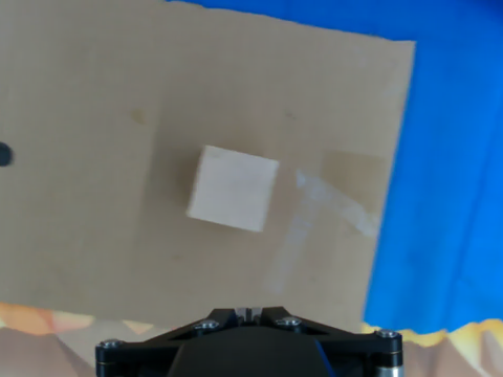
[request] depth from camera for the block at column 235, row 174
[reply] It's about 37.0 cm away.
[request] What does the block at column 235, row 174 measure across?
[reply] Best guess: 5.9 cm.
